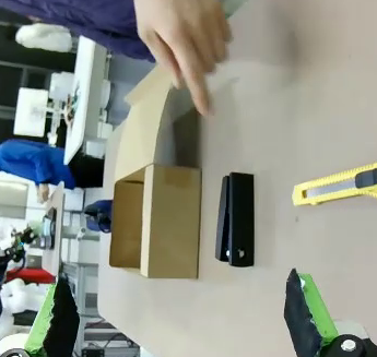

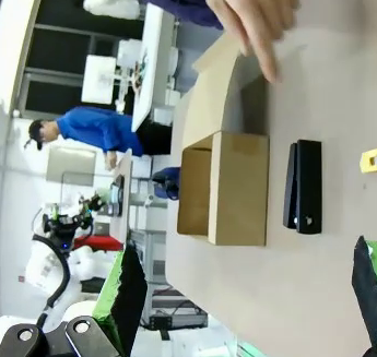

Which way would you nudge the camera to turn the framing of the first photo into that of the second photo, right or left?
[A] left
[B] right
A

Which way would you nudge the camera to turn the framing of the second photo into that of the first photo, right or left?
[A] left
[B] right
B

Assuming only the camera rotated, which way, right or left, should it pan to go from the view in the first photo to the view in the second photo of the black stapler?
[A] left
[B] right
A

